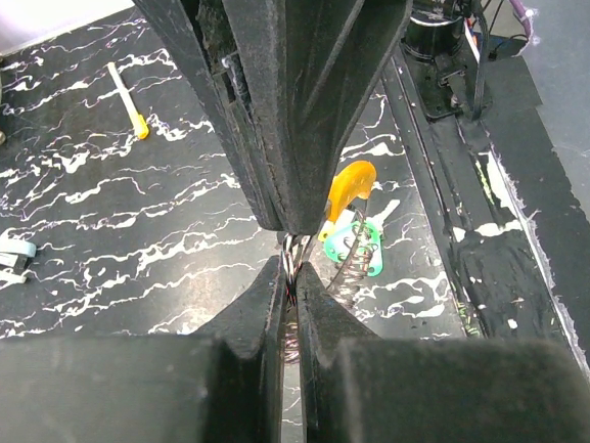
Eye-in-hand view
What's the distance to the spot at x=209, y=24 from the camera position?

98mm

What is the distance between the camera and the spot at x=55, y=41?

611mm

Can you tell me which is farther away, the spot at x=270, y=331 or the spot at x=581, y=104?

the spot at x=581, y=104

From the camera's point of view, is the spot at x=12, y=117 more than 320mm away? Reply YES or NO.

YES

How far away does the spot at x=577, y=115 sit from the point where this was shot?

401mm

the depth at the spot at x=547, y=59?

425mm

